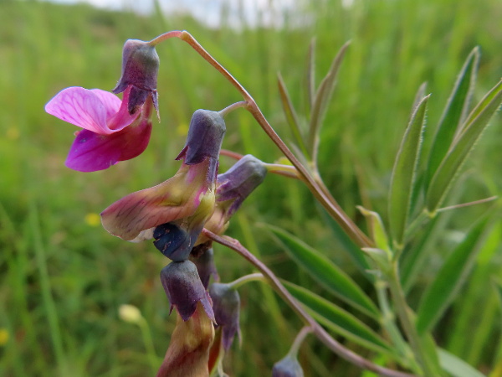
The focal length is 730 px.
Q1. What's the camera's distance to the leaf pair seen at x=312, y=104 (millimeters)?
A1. It's about 134 mm away.

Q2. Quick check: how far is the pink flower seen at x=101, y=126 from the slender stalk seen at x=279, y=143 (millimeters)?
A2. They're about 26 mm apart.

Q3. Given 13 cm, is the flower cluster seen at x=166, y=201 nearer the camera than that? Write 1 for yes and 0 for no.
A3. 1

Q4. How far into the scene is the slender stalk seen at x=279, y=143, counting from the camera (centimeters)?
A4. About 10.6 cm.

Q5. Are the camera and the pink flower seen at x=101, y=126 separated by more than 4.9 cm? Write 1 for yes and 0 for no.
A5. 1

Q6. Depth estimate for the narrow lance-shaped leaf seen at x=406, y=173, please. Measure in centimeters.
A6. It's about 11.7 cm away.

